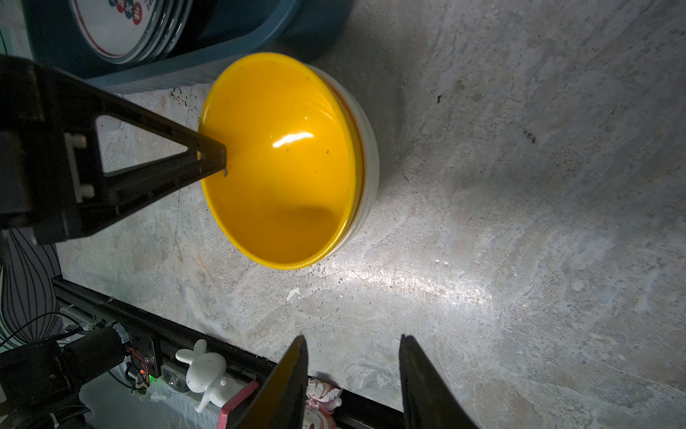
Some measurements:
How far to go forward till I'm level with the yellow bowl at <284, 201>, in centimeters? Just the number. 10.6
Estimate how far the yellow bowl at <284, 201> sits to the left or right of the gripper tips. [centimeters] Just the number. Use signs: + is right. -4.9
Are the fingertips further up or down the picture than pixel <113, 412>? up
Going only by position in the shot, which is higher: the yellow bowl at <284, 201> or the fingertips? the yellow bowl at <284, 201>
